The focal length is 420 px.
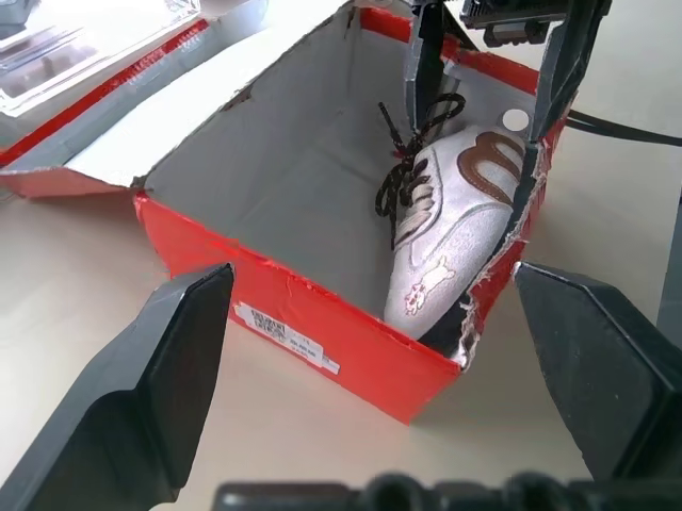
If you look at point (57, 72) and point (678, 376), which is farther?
point (57, 72)

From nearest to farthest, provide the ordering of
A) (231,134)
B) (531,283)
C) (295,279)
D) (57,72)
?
(531,283)
(295,279)
(231,134)
(57,72)

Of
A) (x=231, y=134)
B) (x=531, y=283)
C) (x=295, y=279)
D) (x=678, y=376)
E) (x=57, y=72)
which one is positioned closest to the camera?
(x=678, y=376)

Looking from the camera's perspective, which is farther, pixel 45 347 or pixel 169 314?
pixel 45 347

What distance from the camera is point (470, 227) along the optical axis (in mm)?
189

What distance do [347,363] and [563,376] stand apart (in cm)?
10.8

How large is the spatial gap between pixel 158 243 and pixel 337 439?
12.1 centimetres

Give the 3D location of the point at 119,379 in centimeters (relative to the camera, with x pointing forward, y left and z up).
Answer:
(6.1, 3.2, -1.8)

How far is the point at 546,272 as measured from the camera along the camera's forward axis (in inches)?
3.60

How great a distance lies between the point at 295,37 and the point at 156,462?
218mm

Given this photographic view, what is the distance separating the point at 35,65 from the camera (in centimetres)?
29.6

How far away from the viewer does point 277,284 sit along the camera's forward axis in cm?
15.9

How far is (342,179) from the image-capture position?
27.6 centimetres

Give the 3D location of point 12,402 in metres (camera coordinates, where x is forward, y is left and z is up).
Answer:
(0.199, 0.158, -0.071)

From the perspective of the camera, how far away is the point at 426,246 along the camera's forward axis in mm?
197

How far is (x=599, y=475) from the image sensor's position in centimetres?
7.2

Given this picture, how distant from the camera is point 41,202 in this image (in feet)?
0.854

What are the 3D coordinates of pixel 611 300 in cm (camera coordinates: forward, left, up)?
(7.5, -4.8, -0.8)

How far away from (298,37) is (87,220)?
16.6cm

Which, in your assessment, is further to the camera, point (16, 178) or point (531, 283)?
point (16, 178)

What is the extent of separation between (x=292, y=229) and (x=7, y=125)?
226 millimetres

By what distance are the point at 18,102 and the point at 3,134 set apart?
2.6 cm

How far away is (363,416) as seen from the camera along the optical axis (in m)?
0.200
